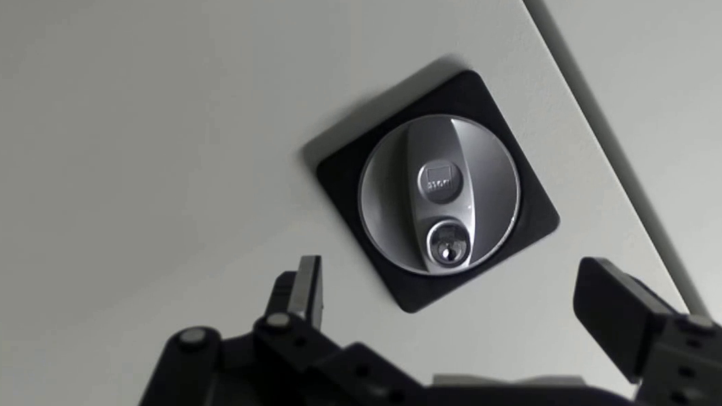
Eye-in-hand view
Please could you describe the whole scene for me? A pale grey panel fills most of the view, with a dark gap running diagonally along its right side and another pale panel beyond it. Mounted on the main panel is a square black plate, tilted in the view, holding a round silver knob with a raised bar and a keyhole. Black gripper parts reach in from the bottom of the frame.
Distance of pixel 508,211 from camera < 20 inches? Yes.
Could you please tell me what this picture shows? The picture shows a round silver knob with a keyhole, set on a square black plate on a pale flat surface, with parts of a black gripper at the bottom edge.
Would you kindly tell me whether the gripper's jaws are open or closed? They are open.
